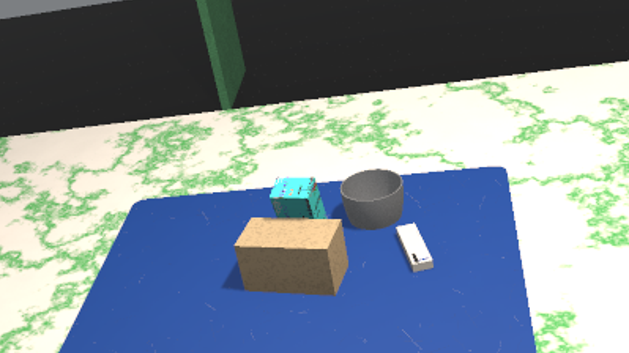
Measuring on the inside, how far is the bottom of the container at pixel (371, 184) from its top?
about 0.044 m
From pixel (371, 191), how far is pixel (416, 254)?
about 0.161 m
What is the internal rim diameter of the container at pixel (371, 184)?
about 0.076 m
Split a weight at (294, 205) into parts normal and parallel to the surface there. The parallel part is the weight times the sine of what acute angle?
about 78 deg
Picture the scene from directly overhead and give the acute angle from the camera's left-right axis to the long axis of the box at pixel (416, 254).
about 81 deg
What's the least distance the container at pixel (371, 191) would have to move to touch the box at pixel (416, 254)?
about 0.021 m
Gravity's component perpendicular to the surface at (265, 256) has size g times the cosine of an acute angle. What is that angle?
about 89 deg
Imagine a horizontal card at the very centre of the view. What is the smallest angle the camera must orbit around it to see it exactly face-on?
about 61 deg
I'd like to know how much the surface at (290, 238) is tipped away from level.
about 0 deg
